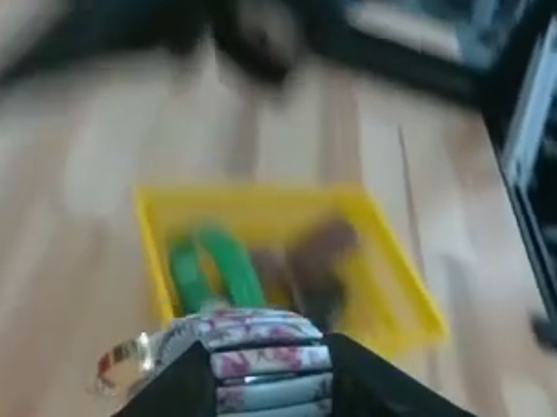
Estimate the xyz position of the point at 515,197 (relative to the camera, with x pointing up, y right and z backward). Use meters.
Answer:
(0.009, 0.210, -0.558)

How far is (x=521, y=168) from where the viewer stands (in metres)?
0.574

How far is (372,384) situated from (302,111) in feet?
1.548

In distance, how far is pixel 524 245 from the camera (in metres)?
0.507

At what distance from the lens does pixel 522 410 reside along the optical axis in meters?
0.377

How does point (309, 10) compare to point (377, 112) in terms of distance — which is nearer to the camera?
point (309, 10)

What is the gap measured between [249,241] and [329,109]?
232mm

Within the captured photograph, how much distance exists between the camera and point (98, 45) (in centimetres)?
17.5

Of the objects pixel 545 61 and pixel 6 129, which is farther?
pixel 545 61

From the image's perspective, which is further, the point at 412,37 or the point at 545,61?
the point at 412,37

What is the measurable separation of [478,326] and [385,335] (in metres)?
0.099

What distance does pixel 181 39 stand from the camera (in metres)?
0.193

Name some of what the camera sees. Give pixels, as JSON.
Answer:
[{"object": "clear ring", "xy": [256, 403]}]

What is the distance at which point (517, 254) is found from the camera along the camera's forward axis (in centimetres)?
49.4

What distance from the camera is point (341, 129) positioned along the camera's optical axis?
54.0 centimetres

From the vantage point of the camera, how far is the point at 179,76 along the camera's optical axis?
0.517 metres

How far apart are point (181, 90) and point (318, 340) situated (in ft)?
1.406

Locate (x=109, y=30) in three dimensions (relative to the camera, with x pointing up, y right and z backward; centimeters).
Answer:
(5.2, -4.9, -17.3)
